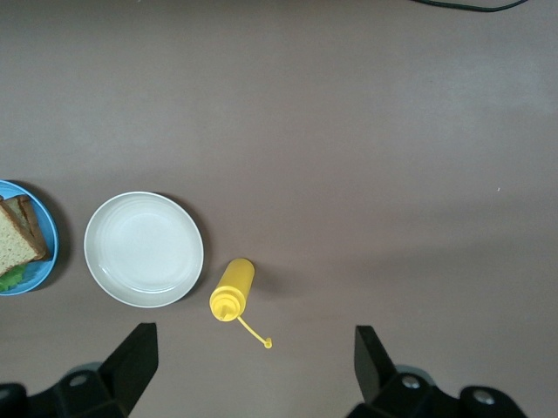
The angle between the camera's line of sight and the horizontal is 80 deg.
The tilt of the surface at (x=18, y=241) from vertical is 80 deg.
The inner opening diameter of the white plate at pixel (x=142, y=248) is 0.19 meters.
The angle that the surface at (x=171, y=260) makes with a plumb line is 88 deg.
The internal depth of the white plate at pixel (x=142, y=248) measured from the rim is 0.02 meters.
